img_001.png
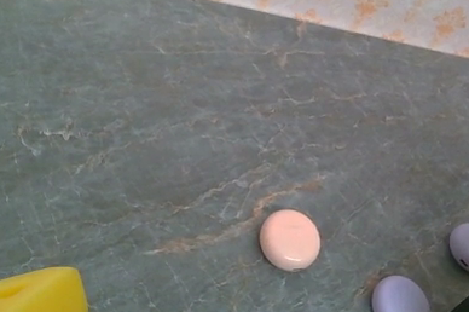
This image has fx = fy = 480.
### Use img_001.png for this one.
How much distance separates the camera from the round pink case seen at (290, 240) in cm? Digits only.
36.9

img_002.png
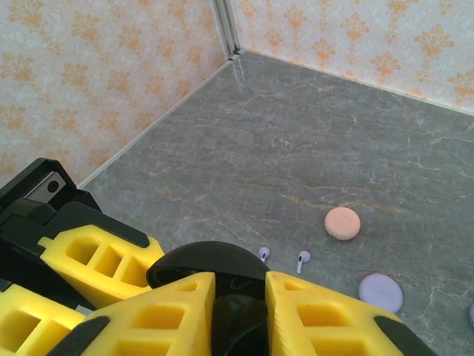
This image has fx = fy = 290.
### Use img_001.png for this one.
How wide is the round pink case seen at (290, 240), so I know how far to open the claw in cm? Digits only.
4.9

